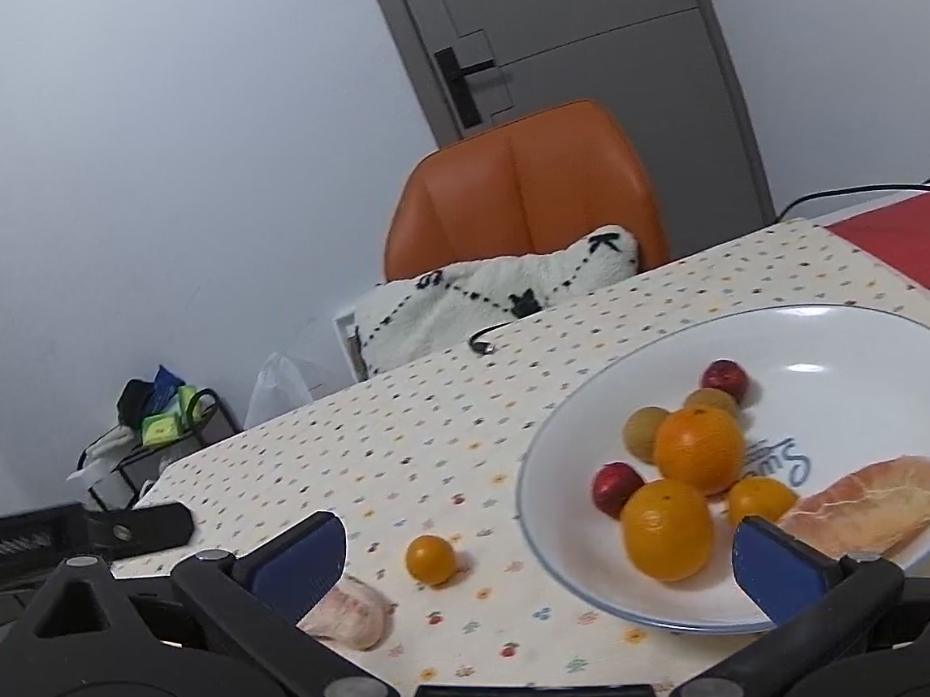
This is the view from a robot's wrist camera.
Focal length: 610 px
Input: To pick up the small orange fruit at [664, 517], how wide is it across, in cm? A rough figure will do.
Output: about 3 cm
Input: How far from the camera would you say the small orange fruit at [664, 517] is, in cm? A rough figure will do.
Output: about 21 cm
